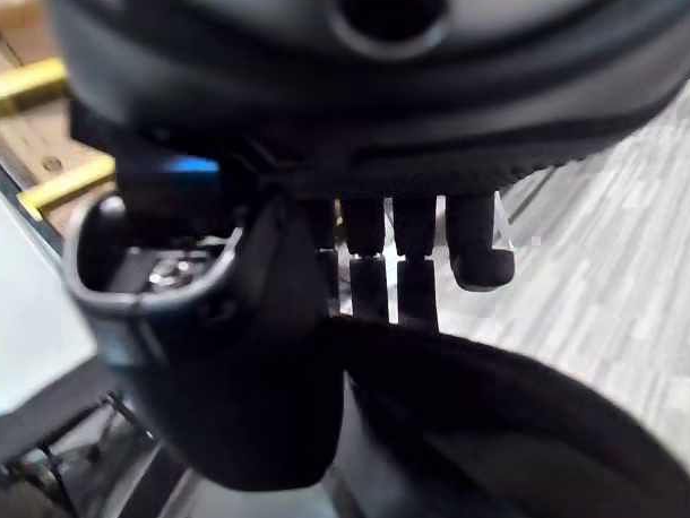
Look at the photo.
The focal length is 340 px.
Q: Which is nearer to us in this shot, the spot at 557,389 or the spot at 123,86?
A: the spot at 123,86
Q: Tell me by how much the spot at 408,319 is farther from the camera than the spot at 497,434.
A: ~2.6 in
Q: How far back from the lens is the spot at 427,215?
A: ~4.8 in
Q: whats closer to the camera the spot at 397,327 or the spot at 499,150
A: the spot at 499,150
